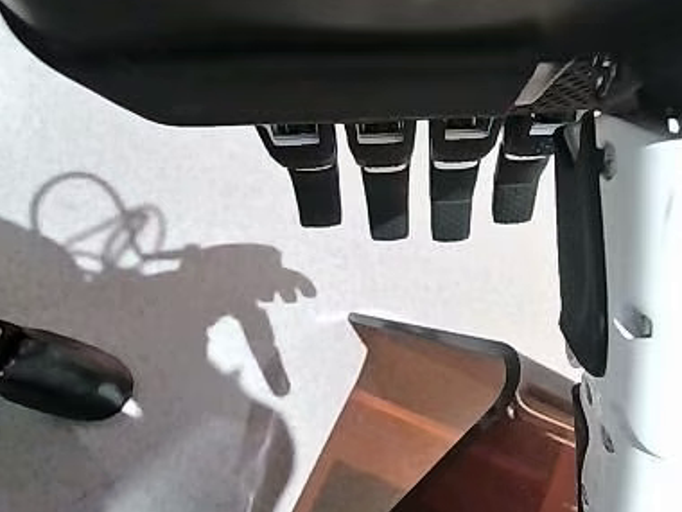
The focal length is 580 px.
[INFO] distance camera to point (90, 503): 51.1 cm
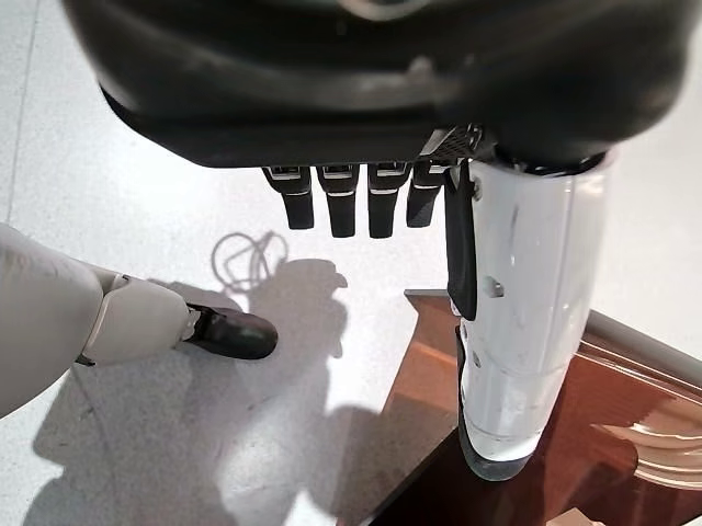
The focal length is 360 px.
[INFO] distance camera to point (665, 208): 74.3 cm
